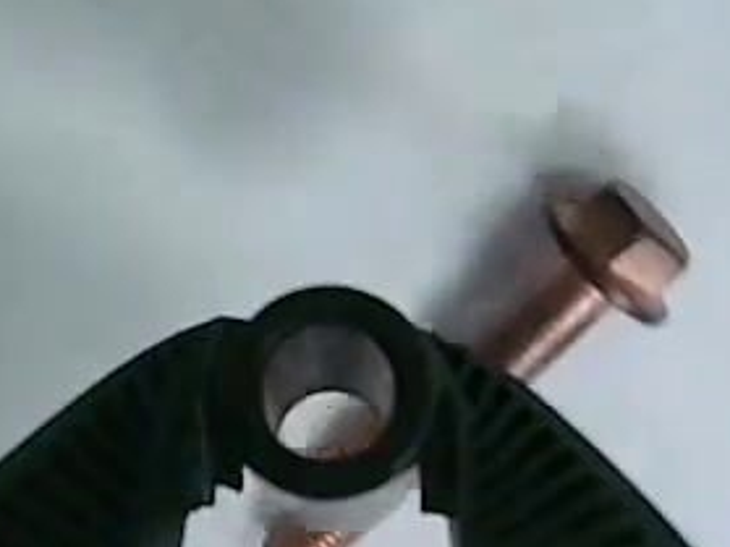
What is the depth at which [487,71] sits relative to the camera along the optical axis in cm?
14.7

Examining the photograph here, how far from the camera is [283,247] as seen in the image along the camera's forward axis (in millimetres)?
157

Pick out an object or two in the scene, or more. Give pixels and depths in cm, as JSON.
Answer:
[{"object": "black sleeve", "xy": [344, 344], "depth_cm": 12.3}]

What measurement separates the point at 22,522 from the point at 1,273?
6.4 cm

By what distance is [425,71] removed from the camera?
14.7cm

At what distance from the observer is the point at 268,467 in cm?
11.9

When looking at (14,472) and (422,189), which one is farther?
(422,189)

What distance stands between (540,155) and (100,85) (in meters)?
0.057

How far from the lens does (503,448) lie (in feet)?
0.375

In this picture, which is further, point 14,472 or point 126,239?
point 126,239

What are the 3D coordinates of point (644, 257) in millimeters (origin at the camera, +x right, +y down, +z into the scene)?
(34, -2, 145)

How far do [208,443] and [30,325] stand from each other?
51 mm

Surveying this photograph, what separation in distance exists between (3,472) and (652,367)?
93 mm

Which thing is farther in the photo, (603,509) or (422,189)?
(422,189)

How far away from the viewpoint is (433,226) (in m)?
0.156

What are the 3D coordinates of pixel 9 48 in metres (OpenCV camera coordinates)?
(-0.044, -0.028, 0.145)

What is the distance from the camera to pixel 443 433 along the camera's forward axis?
0.121 m

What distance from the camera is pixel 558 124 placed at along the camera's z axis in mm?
151
